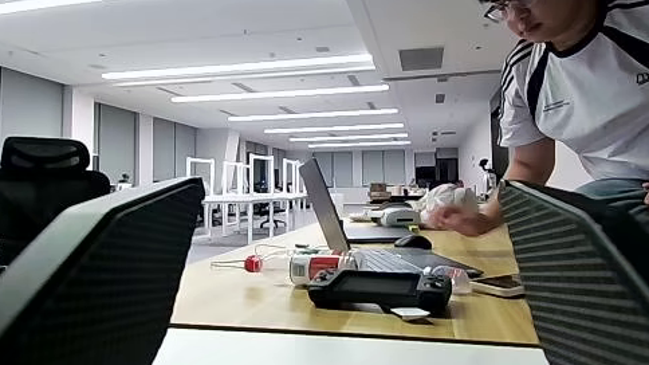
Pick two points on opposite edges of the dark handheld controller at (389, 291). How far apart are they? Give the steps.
True size ≈ 19.7 cm
Edges: (308, 287), (449, 294)
Size in the image = sqrt((449 - 308)^2 + (294 - 287)^2) = 141 px
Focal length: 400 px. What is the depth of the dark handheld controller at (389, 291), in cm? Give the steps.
Distance = focal length * true size / size in the image = 400 * 19.7 / 141 = 55.9 cm
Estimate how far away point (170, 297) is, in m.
0.084
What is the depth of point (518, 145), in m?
1.016
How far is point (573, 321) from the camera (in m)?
0.070
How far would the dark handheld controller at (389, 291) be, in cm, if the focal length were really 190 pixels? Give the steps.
Distance = focal length * true size / size in the image = 190 * 19.7 / 141 = 26.5 cm
